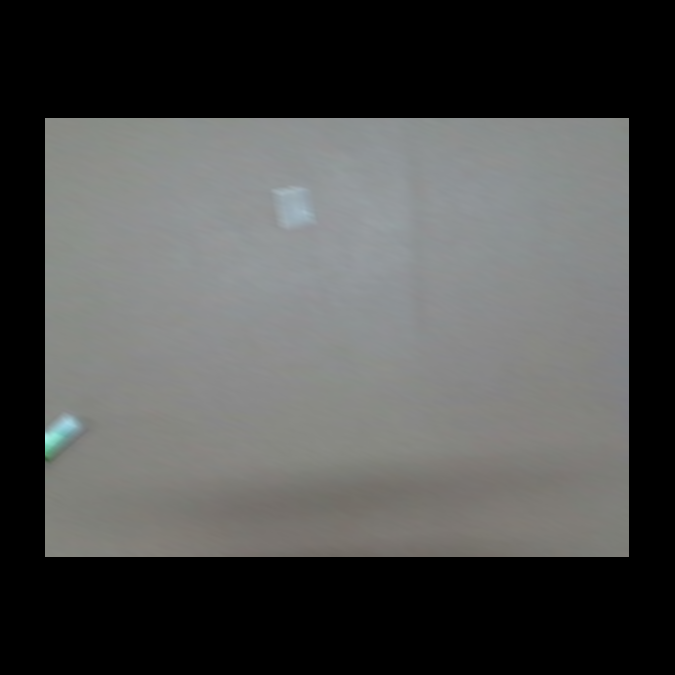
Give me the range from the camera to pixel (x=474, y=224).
538 millimeters, roughly.

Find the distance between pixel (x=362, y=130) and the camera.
It's about 541 millimeters away.

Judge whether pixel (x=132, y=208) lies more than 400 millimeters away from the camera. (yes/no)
Yes.

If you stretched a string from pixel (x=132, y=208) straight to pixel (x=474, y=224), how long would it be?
I'd say 271 millimeters.

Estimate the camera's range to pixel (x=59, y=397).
It's roughly 551 millimeters from the lens.

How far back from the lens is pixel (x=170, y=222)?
Somewhere near 547 millimeters.

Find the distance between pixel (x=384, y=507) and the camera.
Maybe 542 millimeters.

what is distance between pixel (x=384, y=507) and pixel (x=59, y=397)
I get 284 millimeters.

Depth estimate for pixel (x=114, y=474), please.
About 550 millimeters.

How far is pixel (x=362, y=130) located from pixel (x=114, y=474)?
The distance is about 342 millimeters.

